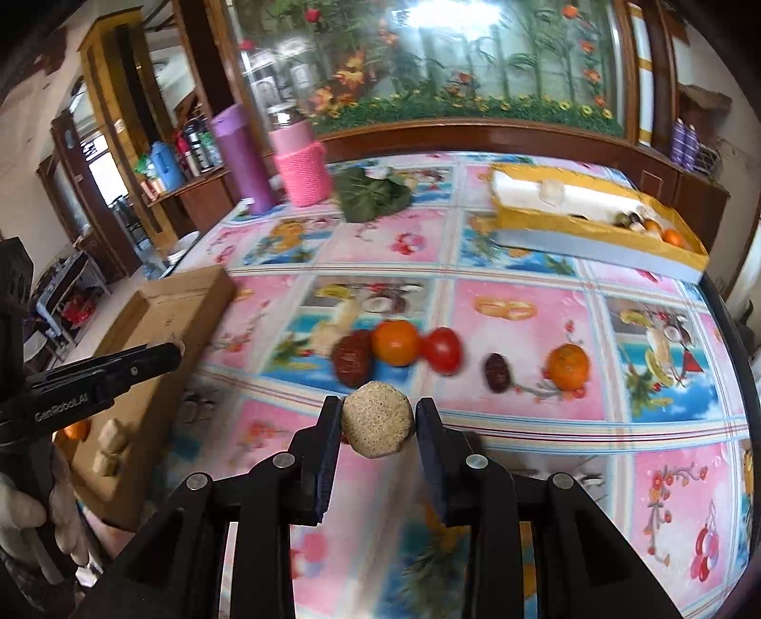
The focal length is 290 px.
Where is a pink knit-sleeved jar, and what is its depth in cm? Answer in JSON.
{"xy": [301, 166], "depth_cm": 39.9}
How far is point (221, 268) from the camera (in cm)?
29.3
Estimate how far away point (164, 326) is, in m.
0.306
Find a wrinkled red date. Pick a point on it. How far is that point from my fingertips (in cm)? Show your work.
Where the fingertips would meet: pixel (378, 409), depth ≈ 12.9 cm
Wrinkled red date: pixel (352, 364), depth ≈ 19.3 cm
Forward = object depth − fingertip depth = 19.3 − 12.9 = 6.4 cm
Right of the fingertips ≈ -1.7 cm
Down from the fingertips ≈ -1.3 cm
Straight-line distance = √(forward² + right² + down²) = √(6.4² + (-1.7)² + (-1.3)²) = 6.7 cm
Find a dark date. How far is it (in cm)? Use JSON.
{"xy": [497, 372], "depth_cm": 17.5}
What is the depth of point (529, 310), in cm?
21.9
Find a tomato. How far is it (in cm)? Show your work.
Pixel: (442, 350)
Edges: (429, 332), (460, 370)
Apparent size = √((460 − 429)² + (370 − 332)²) = 49 px
Actual size ≈ 3.3 cm
Depth = focal length × actual size ÷ apparent size = 290 × 3.3 ÷ 49 = 19.5 cm
